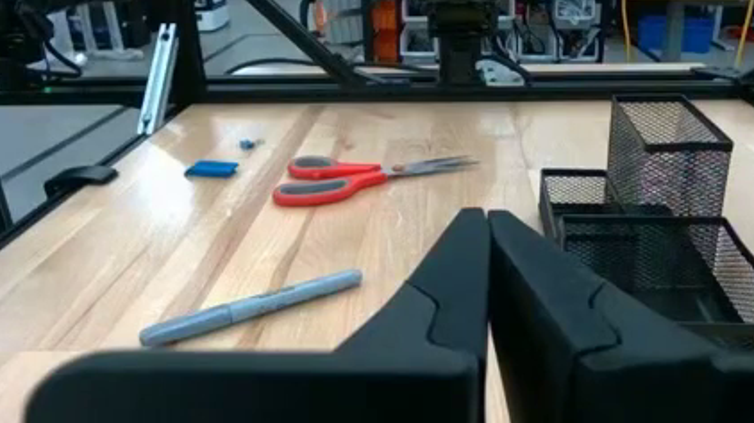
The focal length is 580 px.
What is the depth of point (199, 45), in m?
0.745
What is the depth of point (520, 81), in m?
0.757
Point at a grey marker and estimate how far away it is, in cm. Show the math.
Position in the image: (218, 316)
Edge pixels: (142, 340), (359, 275)
Span in pixels = sqrt((359 - 142)^2 + (340 - 275)^2) = 227 px
Actual span: about 13.4 cm
Distance from the camera = focal length * actual span / span in pixels = 580 * 13.4 / 227 = 34.2 cm
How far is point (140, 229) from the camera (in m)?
0.459
